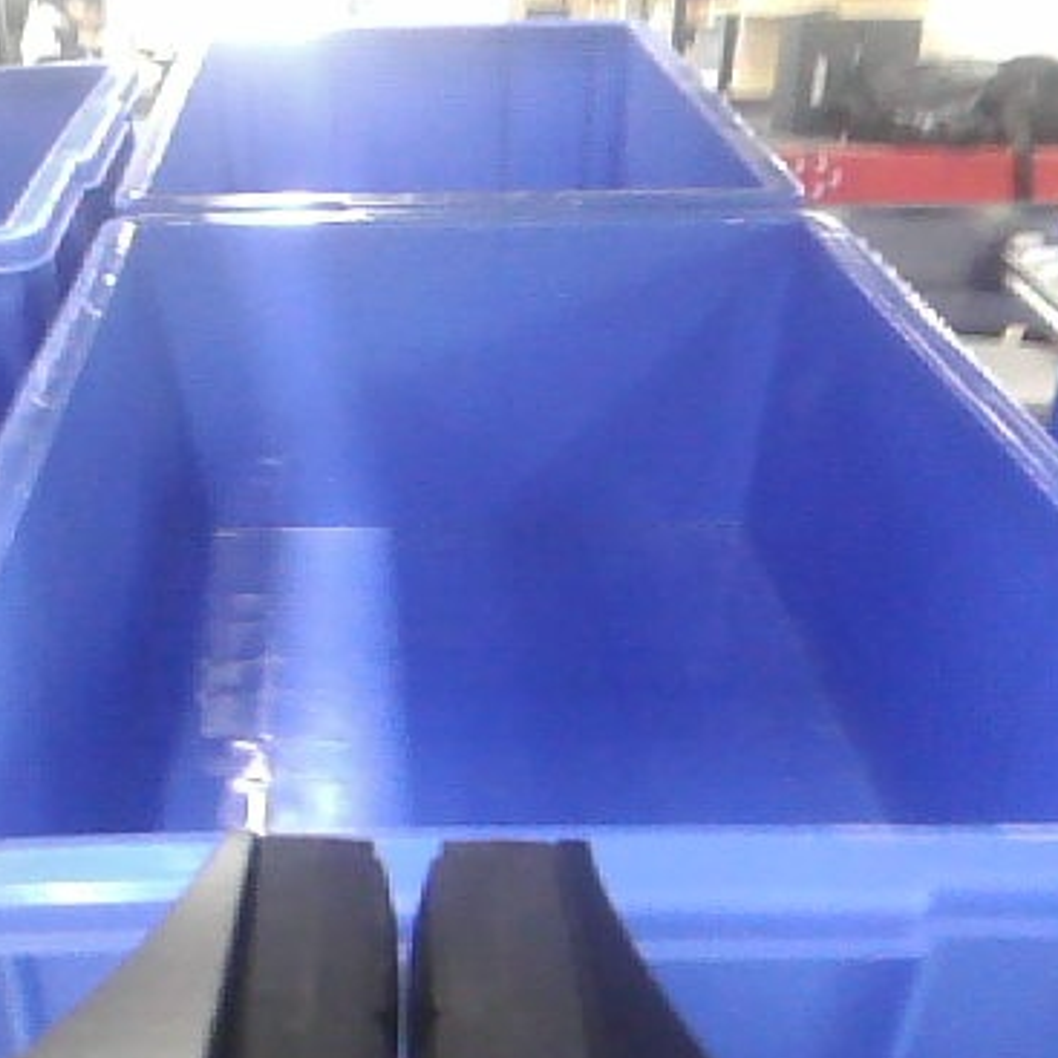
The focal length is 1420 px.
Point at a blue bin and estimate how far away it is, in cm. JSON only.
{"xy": [575, 110], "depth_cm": 107.8}
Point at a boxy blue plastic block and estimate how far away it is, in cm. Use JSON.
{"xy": [624, 534], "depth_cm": 75.0}
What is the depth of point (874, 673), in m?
0.576
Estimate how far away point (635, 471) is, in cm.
74.2
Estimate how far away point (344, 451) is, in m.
0.738
